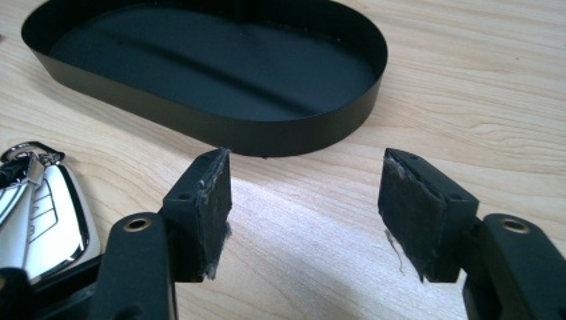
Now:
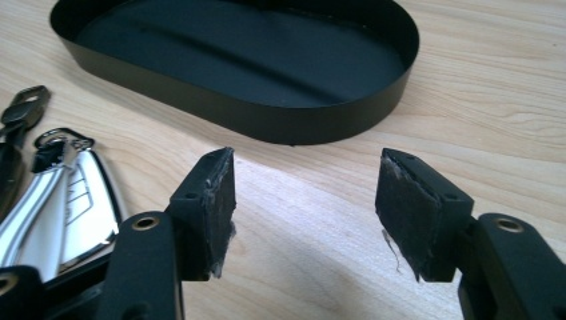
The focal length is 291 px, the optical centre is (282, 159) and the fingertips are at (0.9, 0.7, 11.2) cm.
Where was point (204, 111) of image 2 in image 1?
[179, 124]
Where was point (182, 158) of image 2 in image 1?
[154, 171]
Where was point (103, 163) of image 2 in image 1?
[72, 177]
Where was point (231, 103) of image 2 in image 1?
[203, 116]
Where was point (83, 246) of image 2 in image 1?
[46, 264]
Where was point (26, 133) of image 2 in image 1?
out of view
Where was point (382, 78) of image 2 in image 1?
[354, 89]
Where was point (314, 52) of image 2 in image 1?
[289, 65]
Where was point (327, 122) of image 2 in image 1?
[298, 134]
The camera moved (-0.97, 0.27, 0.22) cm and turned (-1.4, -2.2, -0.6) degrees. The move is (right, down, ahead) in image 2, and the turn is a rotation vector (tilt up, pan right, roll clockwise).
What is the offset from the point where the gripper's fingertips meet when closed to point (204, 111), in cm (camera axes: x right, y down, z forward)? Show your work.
Same point in image 1: (179, 124)
Lens distortion: small, but there's too little parallax to triangulate reliably
Estimated depth ≈ 18.2 cm
Right of the camera = (x - centre x) × depth / focal length = (204 - 282) × 18.2 / 291 = -4.9 cm
Down from the camera = (y - centre y) × depth / focal length = (111 - 159) × 18.2 / 291 = -3.0 cm
Offset = (right, down, depth) - fingertips = (-4.9, -3.0, 18.2) - (0.9, 0.7, 11.2) = (-5.8, -3.7, 7.0) cm
If I closed now, would that point be between the fingertips? no
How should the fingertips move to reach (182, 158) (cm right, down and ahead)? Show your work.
Same point in image 1: (154, 171)
Lens distortion: small
With the camera's turn undone = (154, 171) rotated by (1.4, 2.2, 0.6) degrees = (167, 162)
Shift in x = 167 - 182 = -15 px
Pixels from centre = 167 - 282 = -115 px
Depth = (focal length × move right - pixels from centre × move ahead) / shift = (291 × (-0.97) - (-115) × 0.22) / (-15) = (-282.27 - (-25.3)) / (-15) = -256.97 / (-15) = 17.1 cm
Right of the camera = (x - centre x) × depth / focal length = (182 - 282) × 17.1 / 291 = -5.9 cm
Down from the camera = (y - centre y) × depth / focal length = (158 - 159) × 17.1 / 291 = -0.1 cm
Offset = (right, down, depth) - fingertips = (-5.9, -0.1, 17.1) - (0.9, 0.7, 11.2) = (-6.8, -0.8, 5.9) cm
If I closed now, would that point be between the fingertips? no
